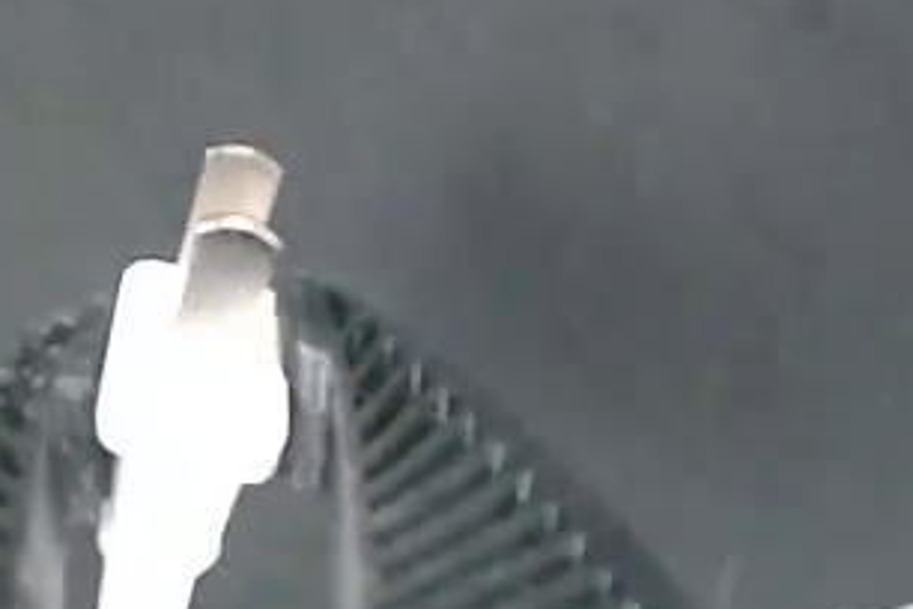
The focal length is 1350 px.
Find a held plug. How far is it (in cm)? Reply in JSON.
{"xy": [186, 428], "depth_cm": 11.5}
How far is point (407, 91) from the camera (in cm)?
19.9
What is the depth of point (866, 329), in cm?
22.6
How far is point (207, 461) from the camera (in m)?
0.116
